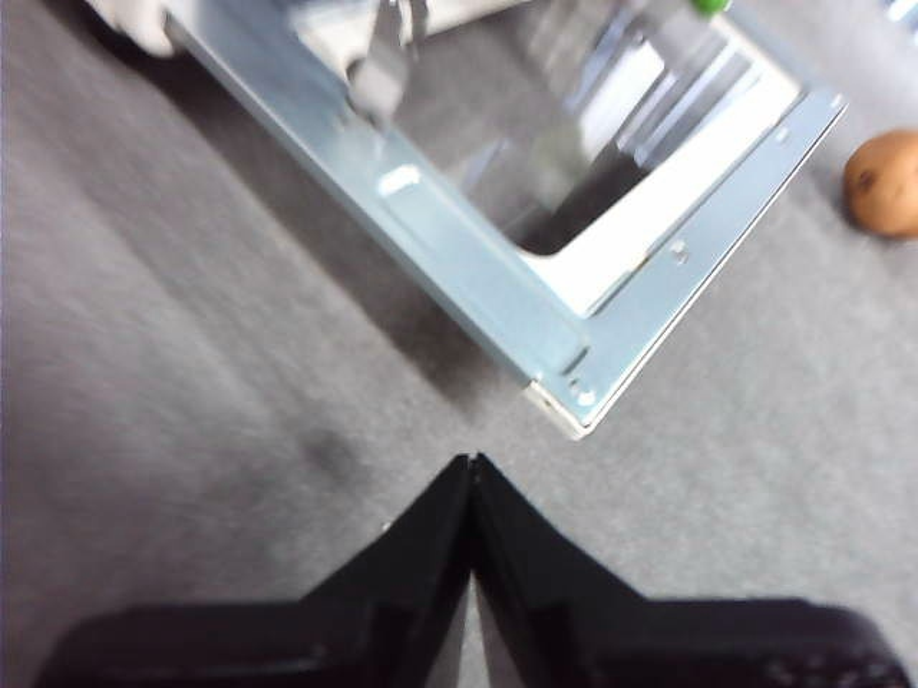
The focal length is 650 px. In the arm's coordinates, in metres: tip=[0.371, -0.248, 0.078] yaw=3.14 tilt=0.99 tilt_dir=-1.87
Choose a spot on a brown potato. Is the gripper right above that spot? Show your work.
Brown potato: pixel (881, 172)
Where the gripper would land: (377, 576)
Error right in the image ~ 0.263 m
Error up in the image ~ 0.233 m
Image right, in the arm's axes = (cos(yaw), sin(yaw)) = (cos(3.14), sin(3.14)) = (-1.000, 0.002)
Image up, in the arm's axes = (-sin(yaw), cos(yaw)) = (-0.002, -1.000)
Move = error right * image right + error up * image up = 0.263 * (-1.000, 0.002) + 0.233 * (-0.002, -1.000) = (-0.263, -0.232) m
Goal = tip + move = (0.371, -0.248) + (-0.263, -0.232) = (0.108, -0.480) m
Distance to move = sqrt((-0.263)**2 + (-0.232)**2) = 0.351 m
Lined up (within 0.02 m)? 0.351 >= 0.02, so no
